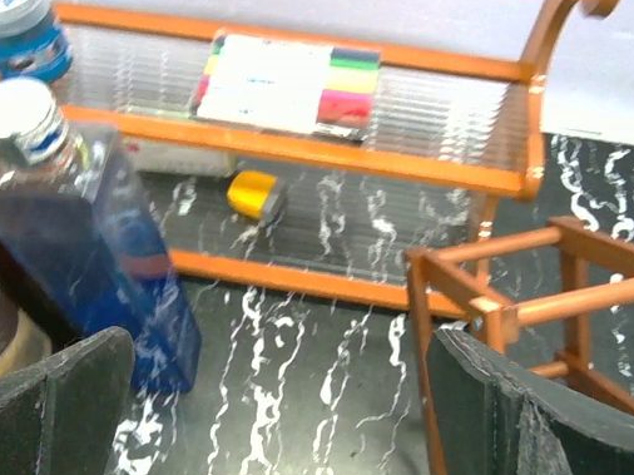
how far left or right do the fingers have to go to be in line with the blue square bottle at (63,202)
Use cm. left 10.7 cm
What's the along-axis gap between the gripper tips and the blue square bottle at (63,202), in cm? 11.0 cm
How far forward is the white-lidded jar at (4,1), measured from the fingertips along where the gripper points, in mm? 336 mm
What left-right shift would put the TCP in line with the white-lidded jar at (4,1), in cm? left 21.6 cm
